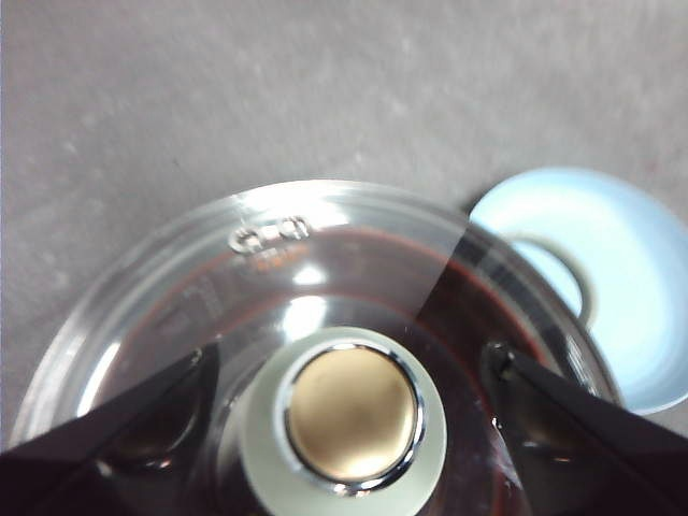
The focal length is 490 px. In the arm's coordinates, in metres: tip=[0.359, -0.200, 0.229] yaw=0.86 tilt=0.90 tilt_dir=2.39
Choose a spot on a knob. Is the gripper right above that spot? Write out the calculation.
Knob: at (352, 414)
Going straight down, the gripper lands at: (348, 384)
Gap right in the picture ≈ 0.001 m
Gap up in the picture ≈ -0.009 m
Picture right, in the arm's axes = (cos(yaw), sin(yaw)) = (cos(0.86), sin(0.86)) = (0.652, 0.758)
Picture up, in the arm's axes = (-sin(yaw), cos(yaw)) = (-0.758, 0.652)
Move = gap right * picture right + gap up * picture up = 0.001 * (0.652, 0.758) + (-0.009) * (-0.758, 0.652) = (0.007, -0.005) m
New position = tip + move = (0.359, -0.200) + (0.007, -0.005) = (0.366, -0.205) m
Length of the move = sqrt(0.007^2 + (-0.005)^2) = 0.009 m
Lined up (within 0.02 m)? 0.009 < 0.02, so yes
